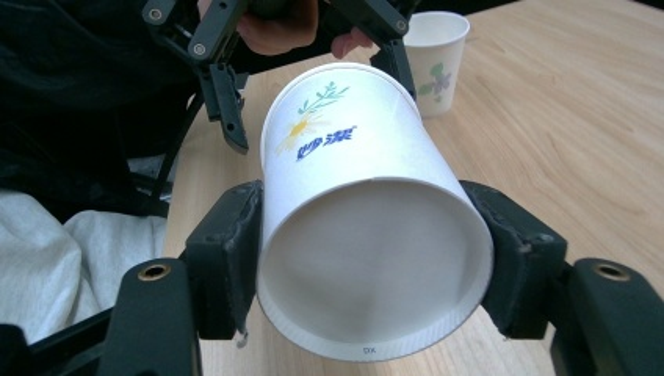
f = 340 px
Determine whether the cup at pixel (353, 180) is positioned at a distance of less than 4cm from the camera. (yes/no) No.
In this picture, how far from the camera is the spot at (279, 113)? Around 10.5cm.
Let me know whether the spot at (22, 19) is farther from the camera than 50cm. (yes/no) No.
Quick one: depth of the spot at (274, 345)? Around 21.4cm.
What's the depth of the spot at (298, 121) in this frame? Around 9.1cm.
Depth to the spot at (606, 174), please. Around 25.7cm.
